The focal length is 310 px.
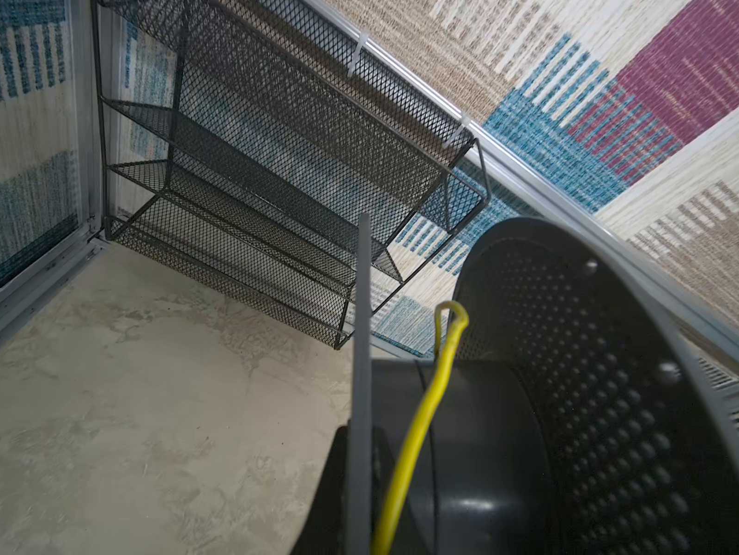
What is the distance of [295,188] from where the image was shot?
46.1 cm

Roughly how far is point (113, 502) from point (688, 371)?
1.455 ft

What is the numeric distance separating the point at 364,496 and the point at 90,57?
50.1cm

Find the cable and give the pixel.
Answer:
(421, 417)

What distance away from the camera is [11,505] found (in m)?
0.273

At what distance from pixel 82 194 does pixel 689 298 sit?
2.980 ft

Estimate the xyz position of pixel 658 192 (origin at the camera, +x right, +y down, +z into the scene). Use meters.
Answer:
(0.385, -0.106, 0.417)

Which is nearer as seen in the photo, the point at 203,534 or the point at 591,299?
the point at 591,299

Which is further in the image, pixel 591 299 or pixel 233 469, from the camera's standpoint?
pixel 233 469

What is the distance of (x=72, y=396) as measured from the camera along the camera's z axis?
334 mm

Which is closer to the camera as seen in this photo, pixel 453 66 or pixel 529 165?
pixel 453 66

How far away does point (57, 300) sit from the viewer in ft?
1.231

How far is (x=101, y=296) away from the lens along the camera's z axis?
0.405 metres

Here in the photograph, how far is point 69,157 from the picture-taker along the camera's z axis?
0.401 meters

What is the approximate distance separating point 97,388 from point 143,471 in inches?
4.05

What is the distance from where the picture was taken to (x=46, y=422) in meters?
0.312

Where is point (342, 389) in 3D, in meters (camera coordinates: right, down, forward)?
(-0.047, 0.172, 0.518)

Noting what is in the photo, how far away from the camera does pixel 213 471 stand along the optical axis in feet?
1.195
